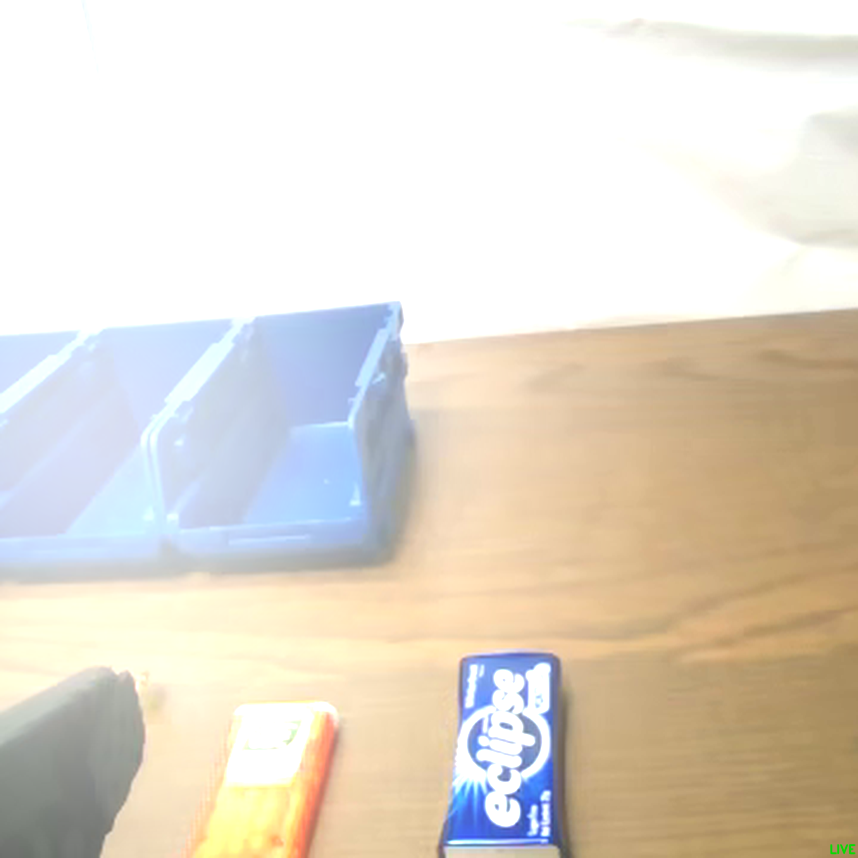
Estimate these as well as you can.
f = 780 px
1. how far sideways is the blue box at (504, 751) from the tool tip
4 millimeters to the left
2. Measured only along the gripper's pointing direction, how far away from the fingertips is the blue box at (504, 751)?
about 109 millimeters
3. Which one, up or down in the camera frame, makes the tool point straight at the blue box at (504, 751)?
down
